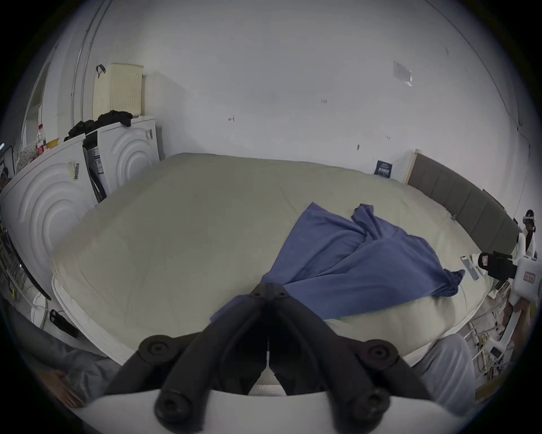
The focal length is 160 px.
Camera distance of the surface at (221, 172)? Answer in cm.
Looks like 73.5 cm.
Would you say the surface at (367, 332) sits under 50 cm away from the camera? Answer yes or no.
Yes
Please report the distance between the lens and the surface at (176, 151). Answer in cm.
Maybe 111.3 cm.
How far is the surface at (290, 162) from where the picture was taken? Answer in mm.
About 1029 mm.
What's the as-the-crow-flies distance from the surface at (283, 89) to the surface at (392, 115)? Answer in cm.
Close to 89.3 cm.
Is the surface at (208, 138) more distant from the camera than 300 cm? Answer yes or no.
No
